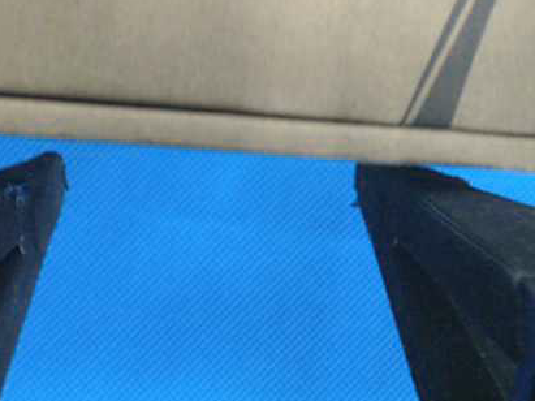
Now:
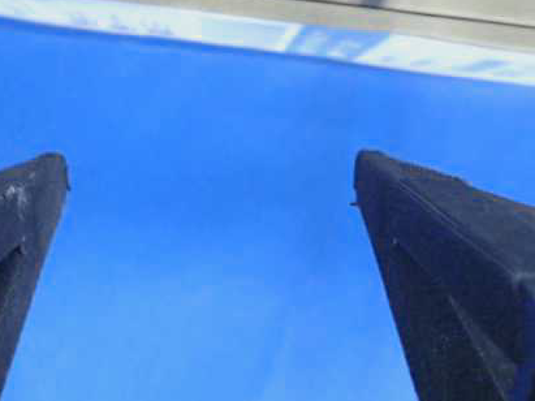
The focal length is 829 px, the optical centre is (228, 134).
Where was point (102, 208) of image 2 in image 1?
out of view
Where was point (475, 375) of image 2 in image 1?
on the gripper
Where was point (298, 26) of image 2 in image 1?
moved
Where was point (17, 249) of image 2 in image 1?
on the gripper
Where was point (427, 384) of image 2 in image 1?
on the gripper
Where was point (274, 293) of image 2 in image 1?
out of view
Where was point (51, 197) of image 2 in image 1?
on the gripper
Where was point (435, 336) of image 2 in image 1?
on the gripper
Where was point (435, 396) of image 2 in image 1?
on the gripper
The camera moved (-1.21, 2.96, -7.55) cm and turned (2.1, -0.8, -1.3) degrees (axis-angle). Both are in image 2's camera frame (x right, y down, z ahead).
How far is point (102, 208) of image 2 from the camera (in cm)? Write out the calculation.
Same point in image 1: out of view, so can't triangulate
Depth ≈ 26.3 cm
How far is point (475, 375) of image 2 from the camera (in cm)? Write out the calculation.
Same point in image 1: it moves with the camera, so can't triangulate
Depth ≈ 12.7 cm
